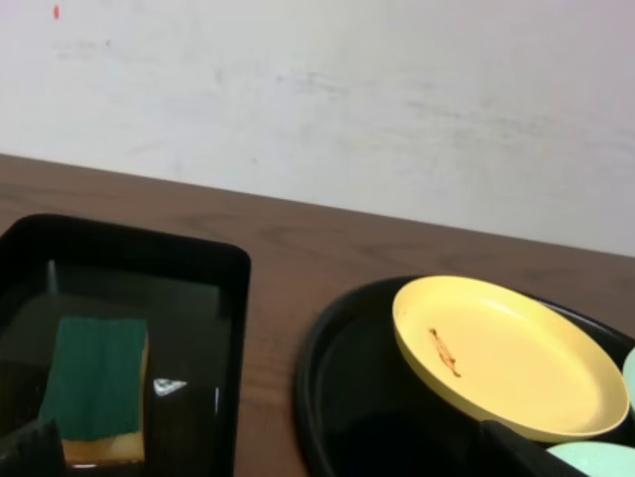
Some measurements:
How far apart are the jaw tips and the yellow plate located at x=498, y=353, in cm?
37.0 cm.
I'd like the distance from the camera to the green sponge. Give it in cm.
27.8 cm.
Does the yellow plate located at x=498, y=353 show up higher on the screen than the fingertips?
Yes.
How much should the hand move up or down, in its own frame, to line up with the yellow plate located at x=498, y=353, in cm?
Down: 16.8 cm.
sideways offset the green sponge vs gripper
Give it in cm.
Left: 9.6 cm.
